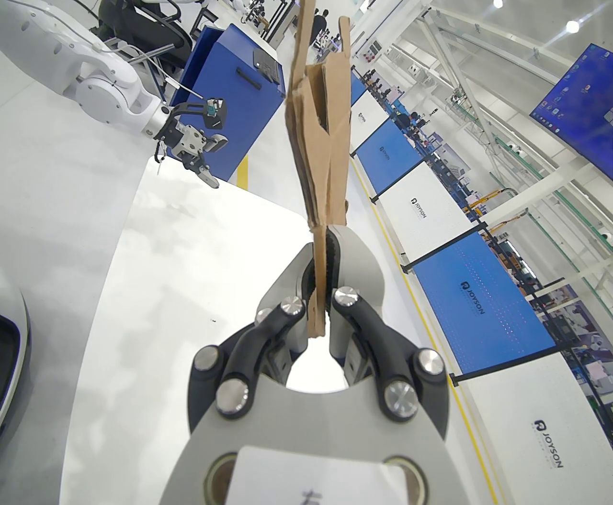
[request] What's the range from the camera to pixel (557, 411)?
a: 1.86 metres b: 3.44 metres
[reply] a
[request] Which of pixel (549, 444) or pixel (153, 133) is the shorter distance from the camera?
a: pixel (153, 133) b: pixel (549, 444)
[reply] a
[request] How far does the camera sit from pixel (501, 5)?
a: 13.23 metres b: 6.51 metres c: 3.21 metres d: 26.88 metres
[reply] c
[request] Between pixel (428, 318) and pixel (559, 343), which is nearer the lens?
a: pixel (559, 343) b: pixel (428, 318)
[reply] a
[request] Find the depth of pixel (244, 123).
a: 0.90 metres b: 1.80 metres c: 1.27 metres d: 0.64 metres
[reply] c
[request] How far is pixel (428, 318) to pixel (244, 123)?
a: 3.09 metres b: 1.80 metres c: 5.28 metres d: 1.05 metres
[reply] a
